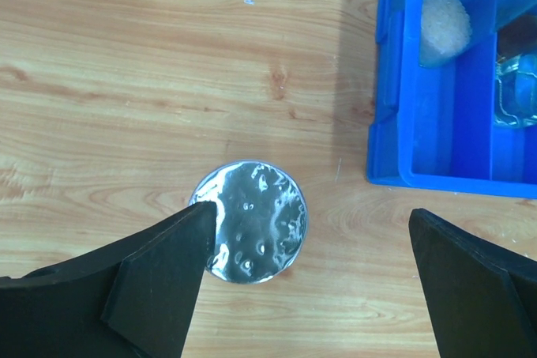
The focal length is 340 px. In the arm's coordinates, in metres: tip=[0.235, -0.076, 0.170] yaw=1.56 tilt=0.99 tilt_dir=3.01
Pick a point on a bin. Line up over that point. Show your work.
Bin: pixel (477, 148)
Going straight down, the gripper lands at: (305, 213)
Gap right in the image ≈ 0.168 m
Gap up in the image ≈ 0.058 m
Image right, in the arm's axes = (cos(yaw), sin(yaw)) = (cos(1.56), sin(1.56)) = (0.011, 1.000)
Image up, in the arm's axes = (-sin(yaw), cos(yaw)) = (-1.000, 0.011)
Move = gap right * image right + gap up * image up = 0.168 * (0.011, 1.000) + 0.058 * (-1.000, 0.011) = (-0.056, 0.169) m
Target = tip + move = (0.235, -0.076) + (-0.056, 0.169) = (0.179, 0.093) m
Length of the move = sqrt((-0.056)^2 + 0.169^2) = 0.178 m
Already lined up (within 0.02 m)? 0.178 >= 0.02, so no
